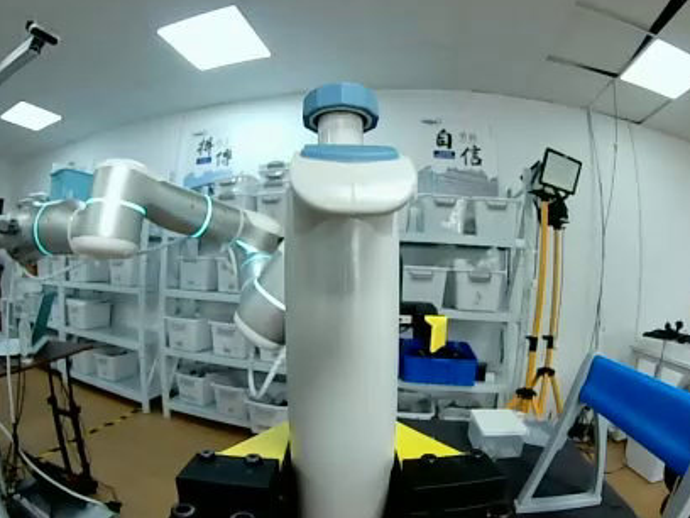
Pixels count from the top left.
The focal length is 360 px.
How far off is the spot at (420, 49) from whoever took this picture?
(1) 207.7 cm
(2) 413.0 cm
(1)
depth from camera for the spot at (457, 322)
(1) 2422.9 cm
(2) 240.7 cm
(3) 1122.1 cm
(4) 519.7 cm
(2)
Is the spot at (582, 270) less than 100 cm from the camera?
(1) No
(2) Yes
(1)
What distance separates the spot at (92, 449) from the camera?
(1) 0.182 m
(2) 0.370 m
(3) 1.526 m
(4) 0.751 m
(3)
